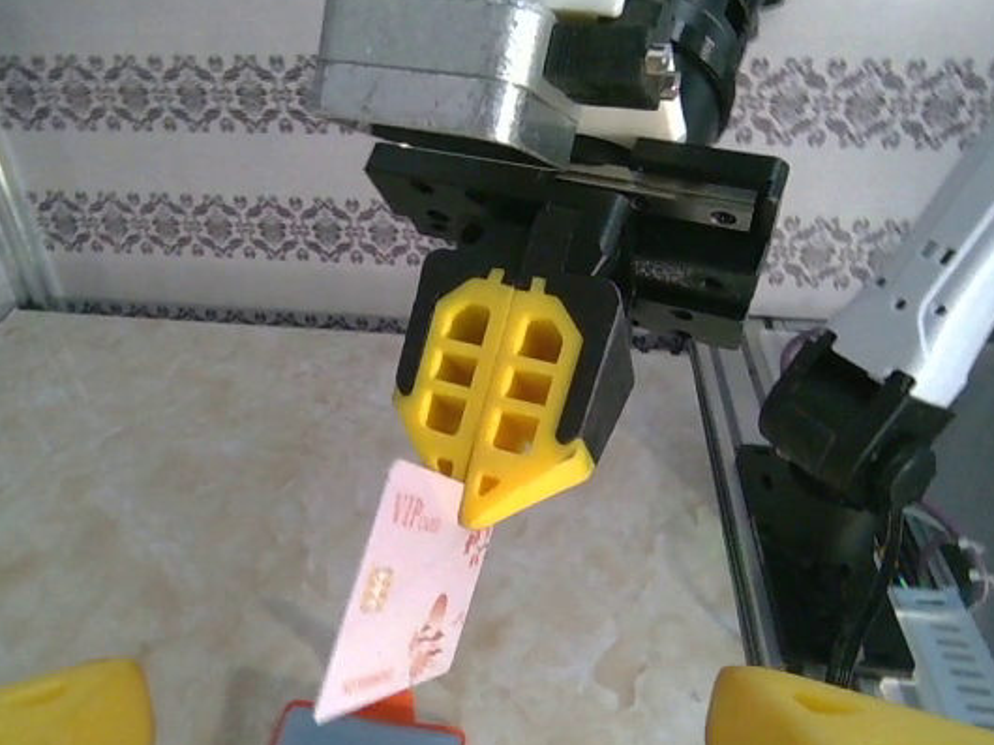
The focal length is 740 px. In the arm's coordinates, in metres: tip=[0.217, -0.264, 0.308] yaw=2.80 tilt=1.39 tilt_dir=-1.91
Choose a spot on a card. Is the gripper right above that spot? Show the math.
Card: pixel (421, 565)
Going straight down, the gripper lands: below the image
Error right in the image ≈ -0.003 m
Error up in the image ≈ 0.066 m
Image right, in the arm's axes = (cos(yaw), sin(yaw)) = (cos(2.80), sin(2.80)) = (-0.942, 0.335)
Image up, in the arm's axes = (-sin(yaw), cos(yaw)) = (-0.335, -0.942)
Move = error right × image right + error up × image up = -0.003 × (-0.942, 0.335) + 0.066 × (-0.335, -0.942) = (-0.019, -0.063) m
Target = tip + move = (0.217, -0.264) + (-0.019, -0.063) = (0.198, -0.327) m
Length of the move = √((-0.019)² + (-0.063)²) = 0.066 m
Lined up (within 0.02 m)? 0.066 ≥ 0.02, so no
